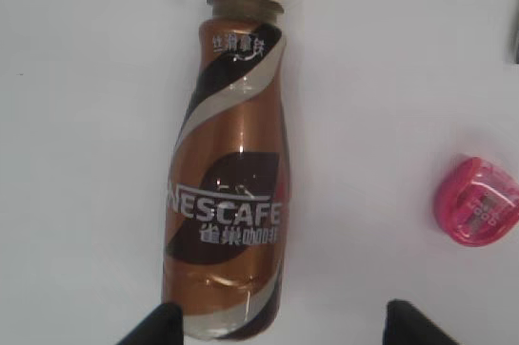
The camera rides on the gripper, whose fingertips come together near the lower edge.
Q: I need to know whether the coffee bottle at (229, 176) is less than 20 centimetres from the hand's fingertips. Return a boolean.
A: true
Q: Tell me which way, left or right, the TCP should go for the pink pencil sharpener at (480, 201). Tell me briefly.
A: I'm going with right.
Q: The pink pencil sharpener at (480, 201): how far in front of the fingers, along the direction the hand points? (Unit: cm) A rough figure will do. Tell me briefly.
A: Roughly 11 centimetres.
